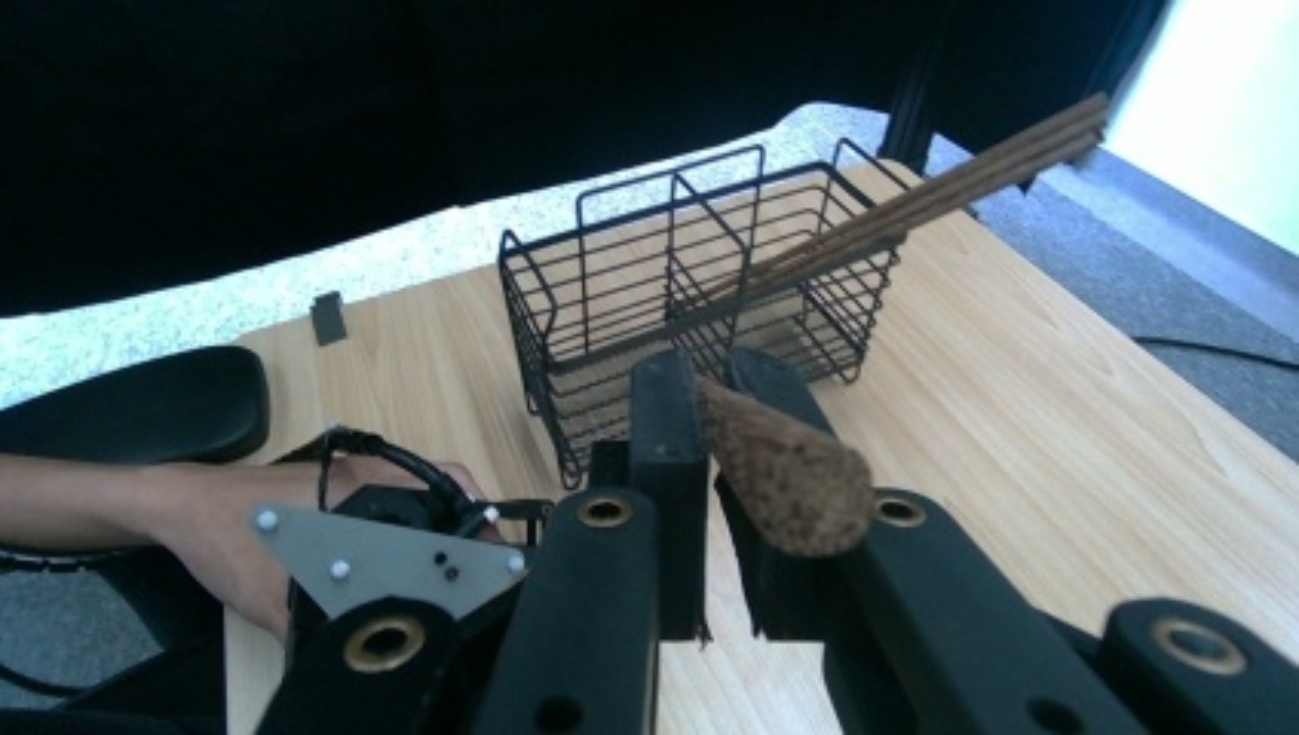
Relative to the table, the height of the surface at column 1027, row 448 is 0 in.
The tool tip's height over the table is 10 in.
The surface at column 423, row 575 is 4 in above the table.
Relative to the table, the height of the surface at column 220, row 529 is 3 in.
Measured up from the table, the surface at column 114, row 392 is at 1 in.
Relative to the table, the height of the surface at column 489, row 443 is 0 in.
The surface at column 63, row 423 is 1 in above the table.
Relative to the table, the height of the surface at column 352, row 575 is 5 in.
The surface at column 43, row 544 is 3 in above the table.
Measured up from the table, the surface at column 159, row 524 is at 3 in.
